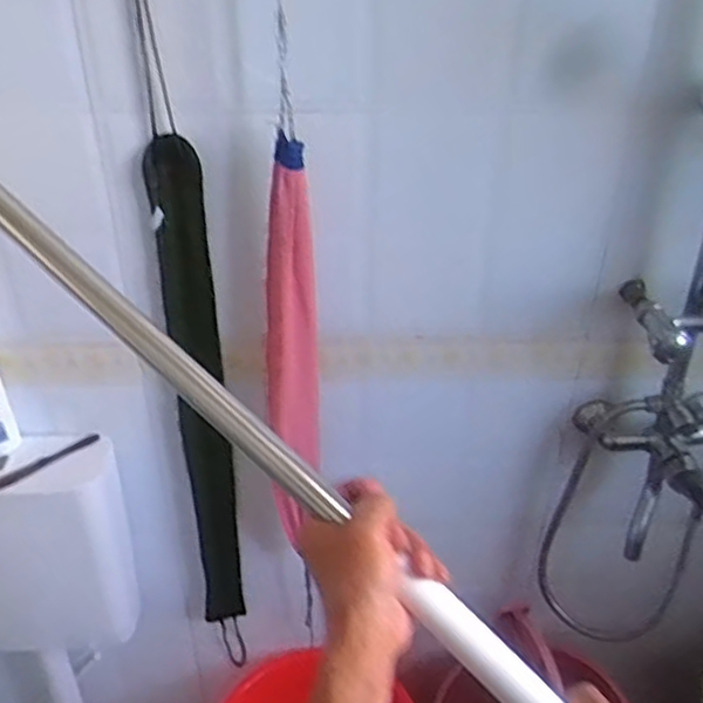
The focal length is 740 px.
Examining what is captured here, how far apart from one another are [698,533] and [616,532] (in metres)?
0.255

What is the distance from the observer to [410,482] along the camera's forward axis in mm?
1108

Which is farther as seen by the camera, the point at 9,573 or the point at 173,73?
the point at 9,573

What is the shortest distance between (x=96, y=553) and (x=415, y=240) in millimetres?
646

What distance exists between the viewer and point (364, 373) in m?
0.976

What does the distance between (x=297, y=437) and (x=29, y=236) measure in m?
0.489

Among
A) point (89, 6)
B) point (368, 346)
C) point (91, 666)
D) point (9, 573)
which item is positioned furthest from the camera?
point (91, 666)

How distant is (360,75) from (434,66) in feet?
0.280

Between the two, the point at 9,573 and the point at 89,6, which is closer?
the point at 89,6

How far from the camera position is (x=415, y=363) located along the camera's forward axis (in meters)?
0.981

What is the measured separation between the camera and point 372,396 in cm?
100.3

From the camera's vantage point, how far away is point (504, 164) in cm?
89.3

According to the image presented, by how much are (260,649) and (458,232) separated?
0.847m

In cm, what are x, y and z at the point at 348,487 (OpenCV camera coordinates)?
(-0.2, 9.9, 53.4)

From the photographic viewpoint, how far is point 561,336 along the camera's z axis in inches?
39.17

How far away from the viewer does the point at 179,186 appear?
83.2 centimetres

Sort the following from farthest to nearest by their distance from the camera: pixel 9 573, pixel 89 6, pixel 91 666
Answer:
pixel 91 666 → pixel 9 573 → pixel 89 6

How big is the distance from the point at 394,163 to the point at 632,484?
1.955 feet

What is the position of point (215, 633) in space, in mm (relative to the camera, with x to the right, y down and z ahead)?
(-239, 494, 1297)

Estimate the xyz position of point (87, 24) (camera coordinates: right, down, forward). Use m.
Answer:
(-0.268, -0.332, 0.751)

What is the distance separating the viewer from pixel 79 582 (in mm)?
1116

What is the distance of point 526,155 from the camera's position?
888mm

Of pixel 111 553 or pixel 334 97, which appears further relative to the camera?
pixel 111 553
